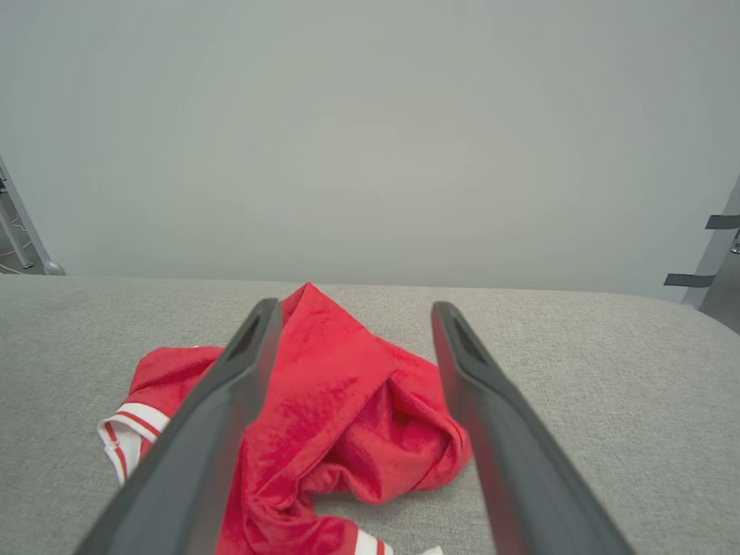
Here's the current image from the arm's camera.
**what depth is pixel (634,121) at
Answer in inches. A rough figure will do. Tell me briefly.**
The estimated depth of pixel (634,121) from the camera is 19 in.

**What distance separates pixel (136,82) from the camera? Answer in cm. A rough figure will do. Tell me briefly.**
Pixel (136,82) is at a depth of 54 cm.

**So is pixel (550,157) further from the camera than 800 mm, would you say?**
no

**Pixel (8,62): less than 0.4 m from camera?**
no

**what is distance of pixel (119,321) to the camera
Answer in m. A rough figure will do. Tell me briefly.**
From where the picture was taken, pixel (119,321) is about 0.36 m away.

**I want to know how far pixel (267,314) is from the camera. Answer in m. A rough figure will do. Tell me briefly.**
The depth of pixel (267,314) is 0.10 m.

